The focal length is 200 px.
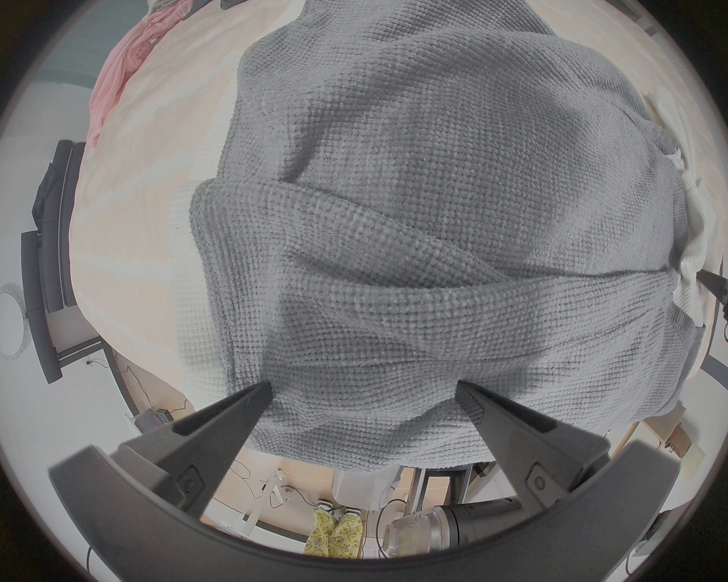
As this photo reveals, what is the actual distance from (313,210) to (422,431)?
0.114 meters

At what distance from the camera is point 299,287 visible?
80 millimetres

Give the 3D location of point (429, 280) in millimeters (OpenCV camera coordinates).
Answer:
(28, -4, 79)

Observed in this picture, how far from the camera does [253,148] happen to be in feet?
0.257

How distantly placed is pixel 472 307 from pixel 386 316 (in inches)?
1.34

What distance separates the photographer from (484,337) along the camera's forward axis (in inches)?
2.90

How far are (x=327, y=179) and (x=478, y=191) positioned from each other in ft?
0.222

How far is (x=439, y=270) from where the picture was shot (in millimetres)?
77

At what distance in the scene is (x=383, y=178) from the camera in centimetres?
7.6

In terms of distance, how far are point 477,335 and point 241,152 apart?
5.73 inches

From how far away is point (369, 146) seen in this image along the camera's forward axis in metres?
0.073

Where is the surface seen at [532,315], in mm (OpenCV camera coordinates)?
(74, 11, 68)

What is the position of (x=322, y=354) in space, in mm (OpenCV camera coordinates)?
(-18, 30, 88)

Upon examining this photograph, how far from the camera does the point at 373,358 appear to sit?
0.273 feet

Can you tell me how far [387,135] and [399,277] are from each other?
0.063 m

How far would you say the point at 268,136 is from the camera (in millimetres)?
73

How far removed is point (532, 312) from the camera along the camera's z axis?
0.068 meters
